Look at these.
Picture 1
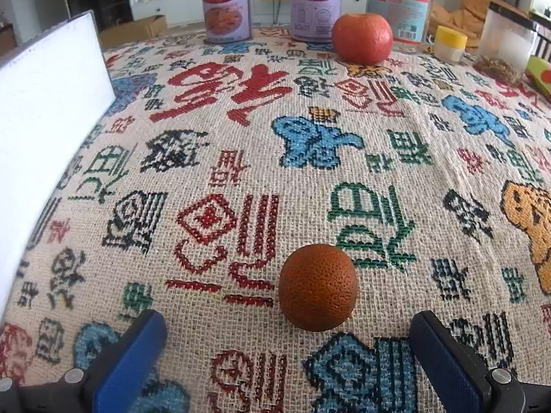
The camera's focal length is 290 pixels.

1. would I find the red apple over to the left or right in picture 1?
right
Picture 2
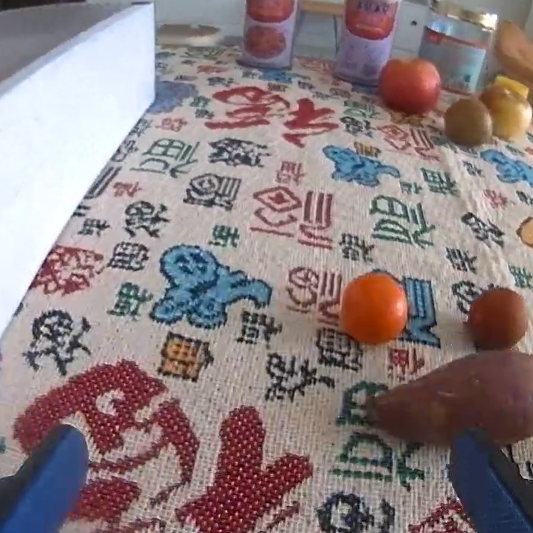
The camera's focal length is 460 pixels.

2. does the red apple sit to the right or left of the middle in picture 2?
right
